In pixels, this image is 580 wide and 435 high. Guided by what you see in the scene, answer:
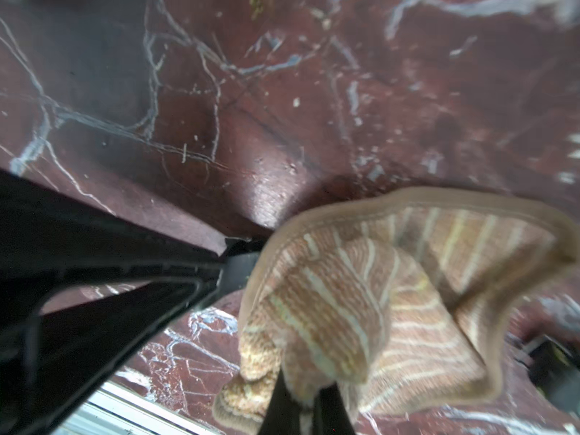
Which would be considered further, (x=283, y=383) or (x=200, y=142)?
(x=200, y=142)

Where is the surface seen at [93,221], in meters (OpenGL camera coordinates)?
(-0.060, -0.001, -0.079)

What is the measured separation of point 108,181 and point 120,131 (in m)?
0.029

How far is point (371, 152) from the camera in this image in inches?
4.08

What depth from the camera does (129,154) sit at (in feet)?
0.413

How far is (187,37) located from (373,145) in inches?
3.38

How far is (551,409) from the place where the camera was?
14.8cm

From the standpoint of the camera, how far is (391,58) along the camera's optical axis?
8.9 cm

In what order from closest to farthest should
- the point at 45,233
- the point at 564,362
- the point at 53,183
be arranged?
the point at 45,233, the point at 564,362, the point at 53,183

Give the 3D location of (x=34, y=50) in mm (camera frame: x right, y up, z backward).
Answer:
(-111, 68, -113)

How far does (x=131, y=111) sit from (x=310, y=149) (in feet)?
0.274

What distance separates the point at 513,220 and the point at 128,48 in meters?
0.178

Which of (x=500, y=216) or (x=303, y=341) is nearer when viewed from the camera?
(x=303, y=341)

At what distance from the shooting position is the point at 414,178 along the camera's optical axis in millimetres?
104

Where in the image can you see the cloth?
(376, 282)

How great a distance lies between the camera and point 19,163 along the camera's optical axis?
140mm

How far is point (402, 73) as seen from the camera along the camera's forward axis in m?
0.090

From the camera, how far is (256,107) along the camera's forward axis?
0.105 m
